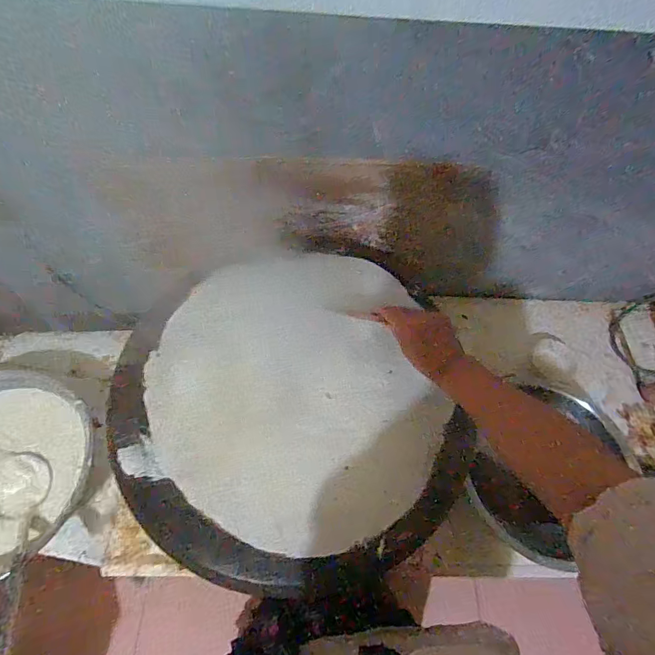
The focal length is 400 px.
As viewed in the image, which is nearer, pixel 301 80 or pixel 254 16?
pixel 254 16

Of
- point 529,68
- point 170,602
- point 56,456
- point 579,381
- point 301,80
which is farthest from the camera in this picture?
point 170,602

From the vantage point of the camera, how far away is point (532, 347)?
0.89m

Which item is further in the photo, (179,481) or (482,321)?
(482,321)

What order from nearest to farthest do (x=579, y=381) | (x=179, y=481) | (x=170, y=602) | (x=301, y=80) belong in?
(x=179, y=481) < (x=301, y=80) < (x=579, y=381) < (x=170, y=602)

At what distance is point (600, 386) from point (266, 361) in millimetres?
726

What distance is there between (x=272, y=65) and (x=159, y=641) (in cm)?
132.7

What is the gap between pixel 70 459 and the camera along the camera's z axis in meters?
0.70

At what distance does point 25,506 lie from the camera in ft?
2.19

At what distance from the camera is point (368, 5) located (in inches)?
21.98

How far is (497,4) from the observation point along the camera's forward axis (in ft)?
1.70

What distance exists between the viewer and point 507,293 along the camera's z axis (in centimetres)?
87.0

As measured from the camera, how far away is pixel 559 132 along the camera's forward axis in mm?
637

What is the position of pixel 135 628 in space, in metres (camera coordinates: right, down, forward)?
(-0.494, 0.776, 1.021)

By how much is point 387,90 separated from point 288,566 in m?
0.69

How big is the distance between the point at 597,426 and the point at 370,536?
1.622 feet

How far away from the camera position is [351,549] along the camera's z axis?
48.8 cm

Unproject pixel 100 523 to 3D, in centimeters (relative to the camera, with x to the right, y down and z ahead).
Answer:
(-40.6, 35.1, 70.7)

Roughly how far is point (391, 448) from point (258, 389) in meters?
0.21

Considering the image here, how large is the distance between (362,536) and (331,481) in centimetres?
7.4

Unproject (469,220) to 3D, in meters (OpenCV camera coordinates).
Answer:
(0.285, -0.215, 0.794)

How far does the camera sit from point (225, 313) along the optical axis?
2.068 ft
